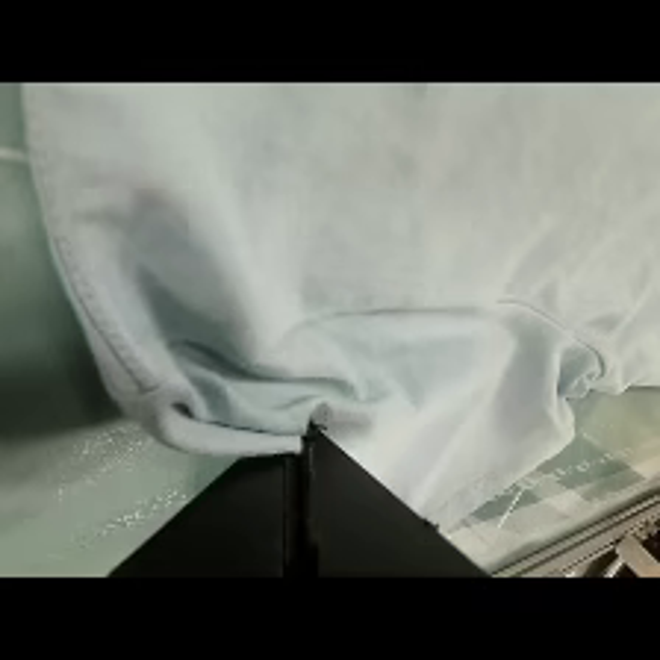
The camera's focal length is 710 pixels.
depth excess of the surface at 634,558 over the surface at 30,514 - 0.419 m
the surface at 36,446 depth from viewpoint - 0.136 m
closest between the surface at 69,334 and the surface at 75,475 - The surface at 69,334
